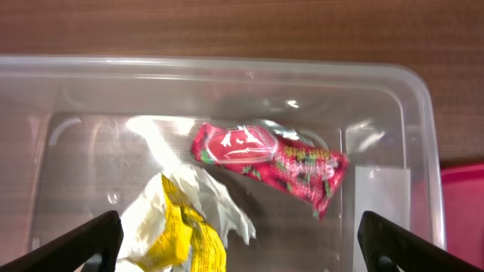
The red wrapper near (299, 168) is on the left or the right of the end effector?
Right.
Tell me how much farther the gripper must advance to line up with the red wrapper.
8.9 cm.
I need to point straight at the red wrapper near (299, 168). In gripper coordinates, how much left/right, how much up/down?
4.5 cm to the right, then 3.4 cm down.
